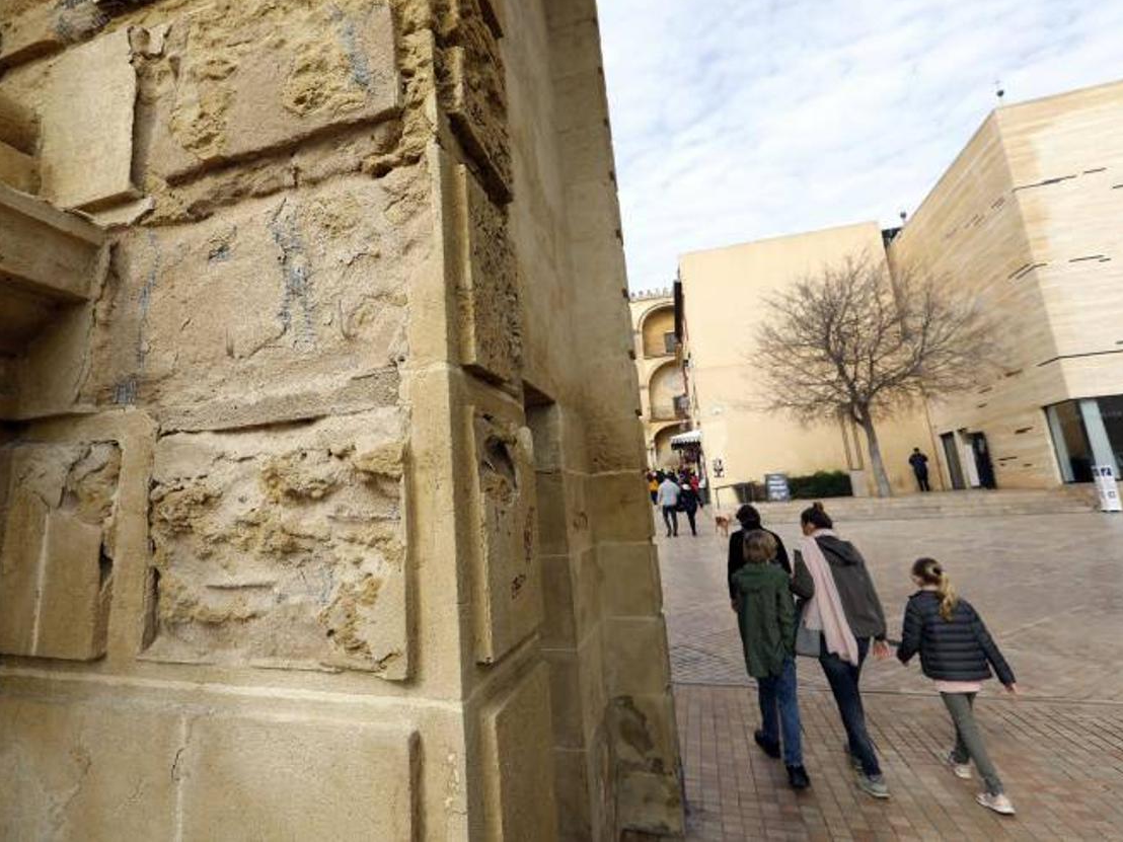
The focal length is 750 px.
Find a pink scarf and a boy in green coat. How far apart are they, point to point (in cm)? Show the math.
Pink scarf: pixel (827, 601), depth ≈ 429.8 cm
Boy in green coat: pixel (769, 651), depth ≈ 428.2 cm
Gap in the image plane ≈ 43.3 cm
Depth gap = 429.8 - 428.2 = 1.6 cm
Straight-line distance = √(gap in the image plane² + depth gap²) = √(43.3² + 1.6²) = 43.3 cm
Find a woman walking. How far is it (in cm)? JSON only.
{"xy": [840, 631], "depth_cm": 423.8}
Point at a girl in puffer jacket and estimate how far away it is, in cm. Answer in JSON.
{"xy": [956, 667], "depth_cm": 394.3}
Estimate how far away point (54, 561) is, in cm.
203.8
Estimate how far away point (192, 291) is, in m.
2.067
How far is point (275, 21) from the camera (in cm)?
209.6
